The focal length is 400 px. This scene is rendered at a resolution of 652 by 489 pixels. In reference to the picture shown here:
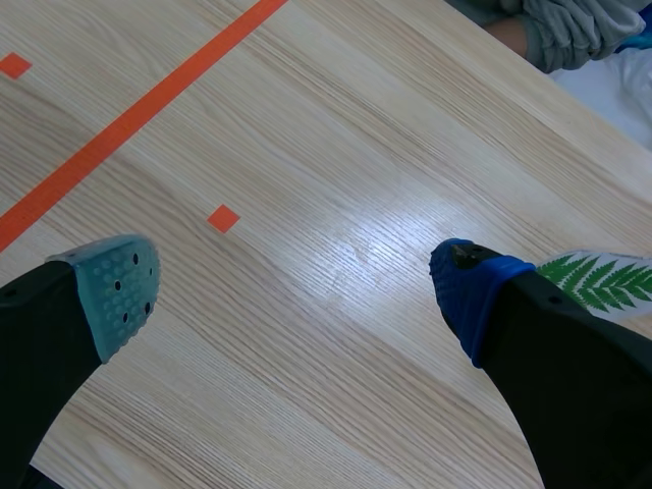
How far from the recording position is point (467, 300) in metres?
0.104

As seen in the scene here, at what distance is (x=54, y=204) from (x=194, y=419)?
7.72 inches

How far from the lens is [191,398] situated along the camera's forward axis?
288 millimetres

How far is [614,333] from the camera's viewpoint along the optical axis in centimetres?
6.7

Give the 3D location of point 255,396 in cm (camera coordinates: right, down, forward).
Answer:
(-5.8, 11.6, 29.9)

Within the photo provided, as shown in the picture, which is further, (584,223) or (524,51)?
(524,51)

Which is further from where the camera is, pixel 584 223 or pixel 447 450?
pixel 584 223

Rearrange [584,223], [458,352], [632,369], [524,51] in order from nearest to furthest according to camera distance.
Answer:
[632,369] → [458,352] → [584,223] → [524,51]

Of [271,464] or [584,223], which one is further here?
[584,223]

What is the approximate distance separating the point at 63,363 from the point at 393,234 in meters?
0.310

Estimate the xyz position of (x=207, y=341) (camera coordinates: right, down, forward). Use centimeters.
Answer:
(-9.5, 7.6, 30.3)

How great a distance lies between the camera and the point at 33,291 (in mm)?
80

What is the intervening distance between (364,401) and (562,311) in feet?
0.878

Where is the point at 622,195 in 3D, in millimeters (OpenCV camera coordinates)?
(342, -56, 462)

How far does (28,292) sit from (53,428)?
249 millimetres

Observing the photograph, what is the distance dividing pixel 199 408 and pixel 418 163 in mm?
296

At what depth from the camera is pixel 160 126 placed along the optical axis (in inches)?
13.65

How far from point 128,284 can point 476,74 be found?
18.44 inches

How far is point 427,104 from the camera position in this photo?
431mm

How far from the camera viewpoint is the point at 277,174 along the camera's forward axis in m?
0.361

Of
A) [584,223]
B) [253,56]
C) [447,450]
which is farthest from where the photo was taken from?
[584,223]

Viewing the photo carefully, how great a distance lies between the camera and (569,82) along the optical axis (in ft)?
5.393

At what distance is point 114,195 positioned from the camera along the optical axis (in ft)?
1.047
